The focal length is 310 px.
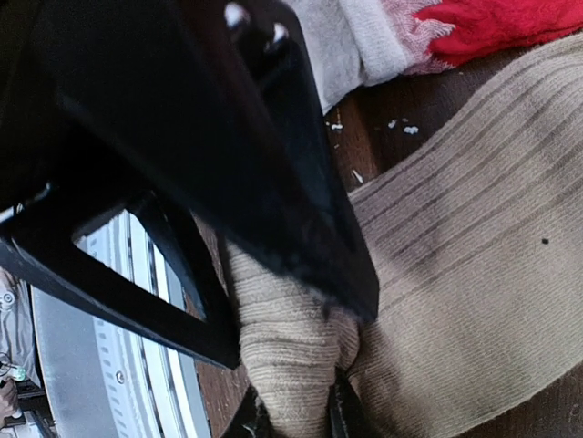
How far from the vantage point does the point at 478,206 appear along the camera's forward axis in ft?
0.243

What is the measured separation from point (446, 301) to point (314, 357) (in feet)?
0.127

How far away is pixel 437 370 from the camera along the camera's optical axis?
0.073 m

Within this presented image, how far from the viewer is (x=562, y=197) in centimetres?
6.1

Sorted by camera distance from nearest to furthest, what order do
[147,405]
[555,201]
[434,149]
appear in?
[555,201] → [434,149] → [147,405]

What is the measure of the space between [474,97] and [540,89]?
2.2 cm

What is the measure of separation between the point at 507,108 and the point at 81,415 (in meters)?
0.455

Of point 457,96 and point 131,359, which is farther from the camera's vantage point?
point 131,359

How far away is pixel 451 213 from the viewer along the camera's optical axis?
0.078 m

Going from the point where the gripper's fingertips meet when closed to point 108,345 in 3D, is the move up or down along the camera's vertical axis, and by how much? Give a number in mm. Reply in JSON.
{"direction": "down", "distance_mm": 44}

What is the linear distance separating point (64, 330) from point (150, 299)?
0.332 metres

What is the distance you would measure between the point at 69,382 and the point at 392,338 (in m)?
0.403

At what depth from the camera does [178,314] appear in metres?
0.075

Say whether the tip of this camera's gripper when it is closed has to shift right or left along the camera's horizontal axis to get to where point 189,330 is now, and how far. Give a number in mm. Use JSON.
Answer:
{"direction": "left", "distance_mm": 30}

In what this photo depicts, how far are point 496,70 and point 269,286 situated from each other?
92mm

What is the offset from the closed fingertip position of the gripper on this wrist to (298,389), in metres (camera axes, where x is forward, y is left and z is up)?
(-0.028, 0.001, 0.015)

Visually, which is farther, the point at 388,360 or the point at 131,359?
the point at 131,359

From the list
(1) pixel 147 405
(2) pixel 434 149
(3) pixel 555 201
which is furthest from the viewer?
(1) pixel 147 405

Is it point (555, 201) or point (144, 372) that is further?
point (144, 372)

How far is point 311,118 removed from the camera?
65 mm

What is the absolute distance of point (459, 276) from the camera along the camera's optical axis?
7.5cm

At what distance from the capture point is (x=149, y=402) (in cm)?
16.4

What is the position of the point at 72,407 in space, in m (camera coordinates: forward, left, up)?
(0.278, 0.292, -0.249)

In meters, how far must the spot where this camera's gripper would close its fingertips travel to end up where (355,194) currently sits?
0.064

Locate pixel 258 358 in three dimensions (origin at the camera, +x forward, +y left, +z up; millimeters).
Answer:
(71, 9, -35)

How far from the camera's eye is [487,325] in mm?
68

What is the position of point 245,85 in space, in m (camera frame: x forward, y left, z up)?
(0.034, 0.006, 0.016)
